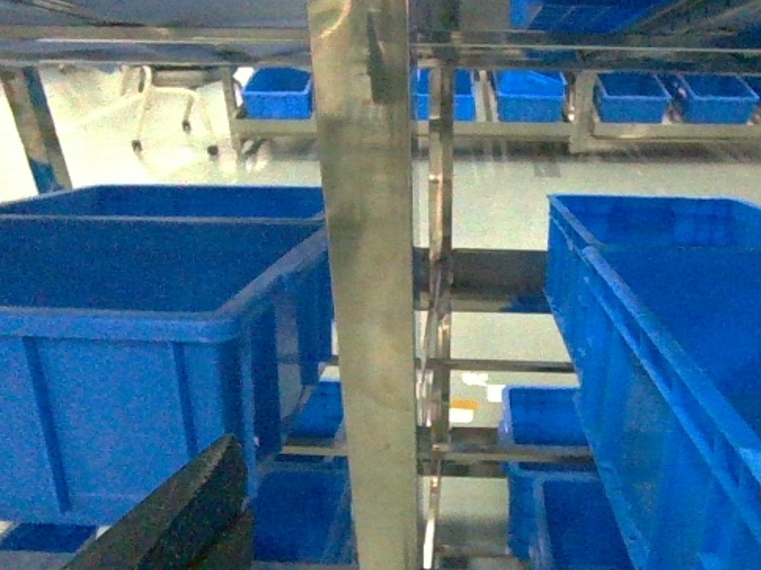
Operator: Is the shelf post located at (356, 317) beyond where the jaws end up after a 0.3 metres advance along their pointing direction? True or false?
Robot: false
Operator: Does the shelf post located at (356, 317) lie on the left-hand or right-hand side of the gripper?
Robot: left
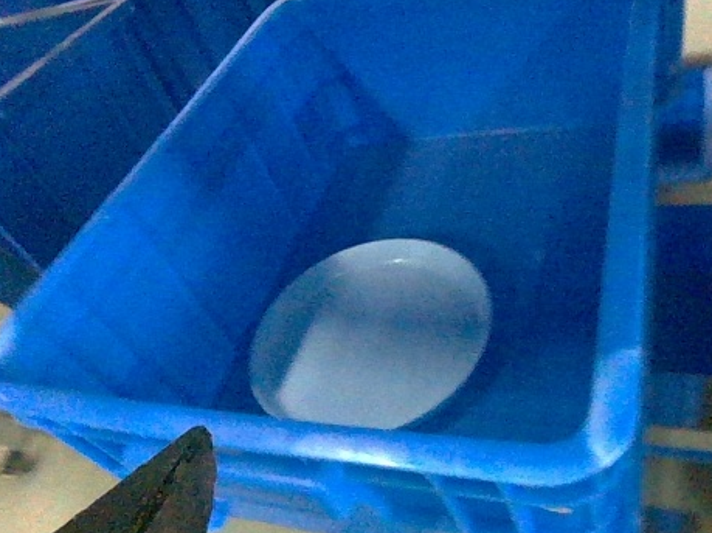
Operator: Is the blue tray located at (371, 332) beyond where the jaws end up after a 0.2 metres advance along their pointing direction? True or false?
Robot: true
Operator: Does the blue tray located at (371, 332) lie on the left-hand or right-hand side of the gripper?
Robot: left
